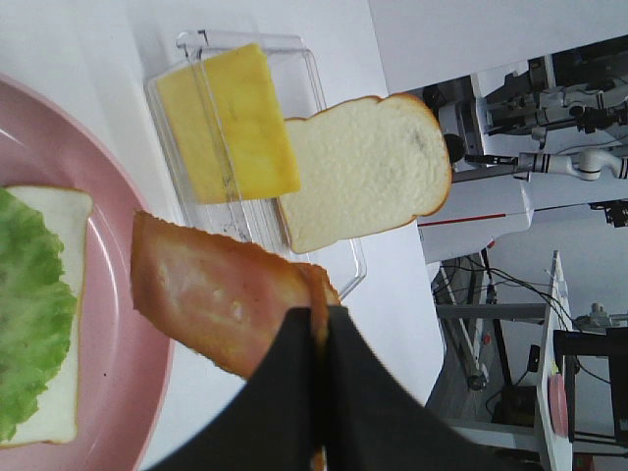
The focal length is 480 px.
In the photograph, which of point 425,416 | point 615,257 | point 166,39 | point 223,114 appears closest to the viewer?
point 425,416

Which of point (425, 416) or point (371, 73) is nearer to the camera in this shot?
point (425, 416)

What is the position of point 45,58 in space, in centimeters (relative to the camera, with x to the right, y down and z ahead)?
(-13.2, -7.7, 24.3)

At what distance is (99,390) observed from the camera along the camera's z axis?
232 mm

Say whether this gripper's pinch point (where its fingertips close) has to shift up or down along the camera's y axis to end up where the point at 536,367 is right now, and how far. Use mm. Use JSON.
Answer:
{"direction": "down", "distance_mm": 524}

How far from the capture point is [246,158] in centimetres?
26.6

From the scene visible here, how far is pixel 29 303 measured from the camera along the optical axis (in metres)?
0.190

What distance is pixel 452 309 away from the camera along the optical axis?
9.642ft

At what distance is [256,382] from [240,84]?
0.654 ft

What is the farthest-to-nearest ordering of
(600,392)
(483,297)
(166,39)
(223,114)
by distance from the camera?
1. (483,297)
2. (600,392)
3. (166,39)
4. (223,114)

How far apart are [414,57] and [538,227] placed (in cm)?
313.7

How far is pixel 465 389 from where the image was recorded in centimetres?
320.7

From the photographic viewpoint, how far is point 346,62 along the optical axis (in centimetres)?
53.9

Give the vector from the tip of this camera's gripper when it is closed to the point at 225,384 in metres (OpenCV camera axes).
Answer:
(-0.057, 0.080, 0.200)

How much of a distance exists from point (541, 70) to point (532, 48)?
2.425 m

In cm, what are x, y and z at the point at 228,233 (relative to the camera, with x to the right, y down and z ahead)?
(-5.0, 1.1, 28.9)

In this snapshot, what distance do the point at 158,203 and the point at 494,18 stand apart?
1.552 ft

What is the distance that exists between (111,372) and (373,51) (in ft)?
1.635

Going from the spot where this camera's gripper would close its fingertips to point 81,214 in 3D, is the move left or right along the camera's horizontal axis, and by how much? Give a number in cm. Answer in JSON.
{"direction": "left", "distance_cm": 10.3}

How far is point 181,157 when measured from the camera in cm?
29.5

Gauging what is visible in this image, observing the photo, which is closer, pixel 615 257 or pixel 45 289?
pixel 45 289

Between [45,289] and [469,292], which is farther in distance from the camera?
[469,292]

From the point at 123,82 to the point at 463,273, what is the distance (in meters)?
3.338

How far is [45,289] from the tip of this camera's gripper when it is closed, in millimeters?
130

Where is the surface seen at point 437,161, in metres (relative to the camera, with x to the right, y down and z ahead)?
(0.091, -0.038, 0.352)

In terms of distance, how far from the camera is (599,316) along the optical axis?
2.793 meters

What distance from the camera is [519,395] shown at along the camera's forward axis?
3.975 m
